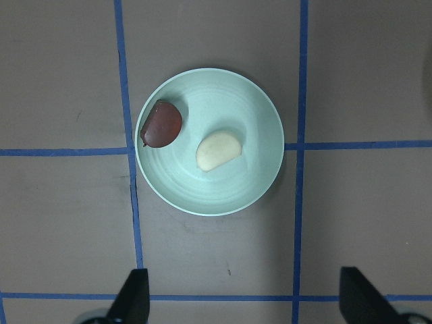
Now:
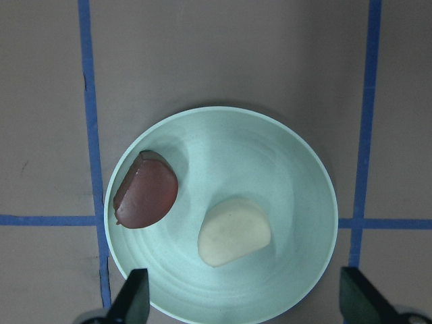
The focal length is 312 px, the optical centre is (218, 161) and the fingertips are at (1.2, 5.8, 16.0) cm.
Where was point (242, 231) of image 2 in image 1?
[223, 146]
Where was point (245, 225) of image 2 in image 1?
[225, 142]
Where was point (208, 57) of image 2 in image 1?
[199, 37]
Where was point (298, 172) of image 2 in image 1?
[259, 112]
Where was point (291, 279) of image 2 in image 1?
[257, 183]
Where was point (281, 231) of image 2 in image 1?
[250, 153]
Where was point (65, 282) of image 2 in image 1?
[107, 194]
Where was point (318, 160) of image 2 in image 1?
[270, 102]
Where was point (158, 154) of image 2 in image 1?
[169, 102]
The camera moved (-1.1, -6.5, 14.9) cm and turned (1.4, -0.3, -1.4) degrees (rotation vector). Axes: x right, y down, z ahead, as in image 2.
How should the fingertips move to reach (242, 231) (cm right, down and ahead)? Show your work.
Match in image 1: (223, 146)
Lens distortion: small
Corrected for the turn = (223, 146) rotated by (-1.4, 0.3, 1.4) degrees = (225, 154)
Shift in y = 154 − 231 = -77 px
Pixels from centre = 154 − 161 = -7 px
Depth = (focal length × move down − pixels from centre × move ahead) / shift = (312 × (-6.5) − (-7) × 14.9) / (-77) = (-2028 − (-104.3)) / (-77) = -1923.7 / (-77) = 25.0 cm
Right of the camera = (x − centre x) × depth / focal length = (242 − 218) × 25.0 / 312 = 1.9 cm
Down from the camera = (y − centre y) × depth / focal length = (231 − 161) × 25.0 / 312 = 5.6 cm
Offset = (right, down, depth) − fingertips = (1.9, 5.6, 25.0) − (1.2, 5.8, 16.0) = (0.7, -0.2, 9.0) cm
Is that point where the fingertips would close? no
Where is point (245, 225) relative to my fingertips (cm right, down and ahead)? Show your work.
Match in image 1: (225, 142)
Lens distortion: small
Corrected for the turn = (225, 142) rotated by (-1.4, 0.3, 1.4) degrees = (227, 150)
Shift in y = 150 − 225 = -75 px
Pixels from centre = 150 − 161 = -11 px
Depth = (focal length × move down − pixels from centre × move ahead) / shift = (312 × (-6.5) − (-11) × 14.9) / (-75) = (-2028 − (-163.9)) / (-75) = -1864.1 / (-75) = 24.9 cm
Right of the camera = (x − centre x) × depth / focal length = (245 − 218) × 24.9 / 312 = 2.2 cm
Down from the camera = (y − centre y) × depth / focal length = (225 − 161) × 24.9 / 312 = 5.1 cm
Offset = (right, down, depth) − fingertips = (2.2, 5.1, 24.9) − (1.2, 5.8, 16.0) = (1.0, -0.7, 8.9) cm
Is that point where the fingertips would close? no
